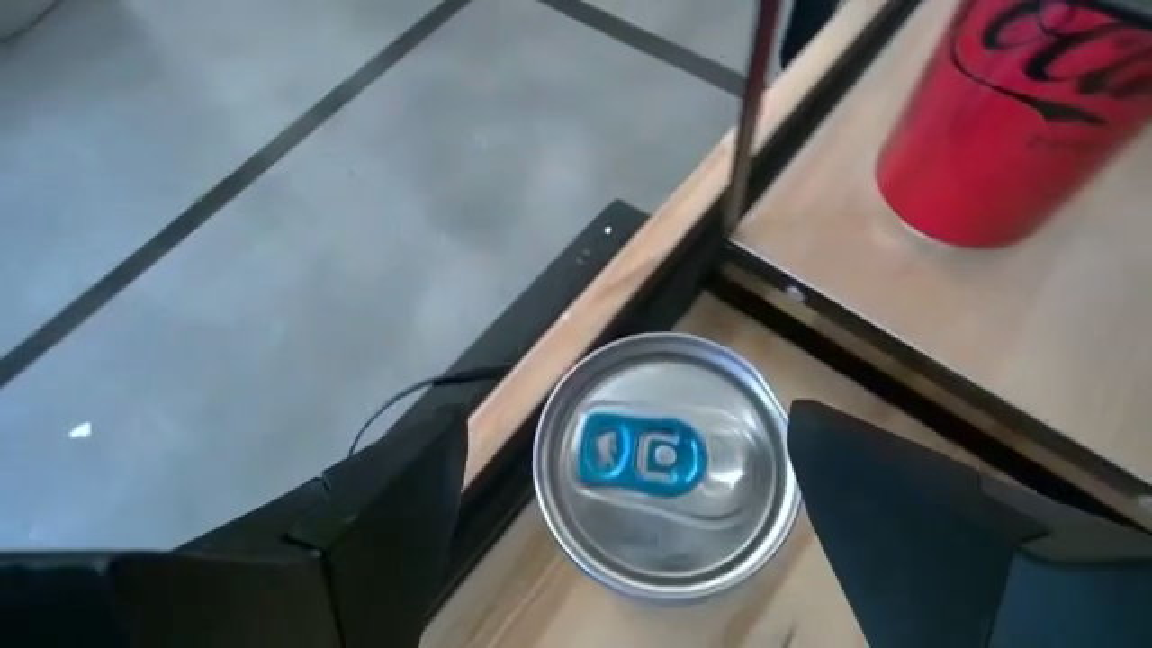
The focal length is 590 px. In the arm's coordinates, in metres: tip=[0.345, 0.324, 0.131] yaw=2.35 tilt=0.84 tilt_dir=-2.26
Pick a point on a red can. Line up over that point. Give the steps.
Red can: at (1030, 105)
Spot straight below the gripper: (647, 534)
Offset right in the image ≈ 0.118 m
Offset up in the image ≈ 0.101 m
Image right, in the arm's axes = (cos(yaw), sin(yaw)) = (cos(2.35), sin(2.35)) = (-0.703, 0.711)
Image up, in the arm's axes = (-sin(yaw), cos(yaw)) = (-0.711, -0.703)
Move = offset right · image right + offset up · image up = 0.118 · (-0.703, 0.711) + 0.101 · (-0.711, -0.703) = (-0.155, 0.013) m
Goal = tip + move = (0.345, 0.324) + (-0.155, 0.013) = (0.190, 0.337) m
Length of the move = √((-0.155)² + 0.013²) = 0.156 m
Lined up before moving (within 0.02 m)? 0.156 ≥ 0.02, so no
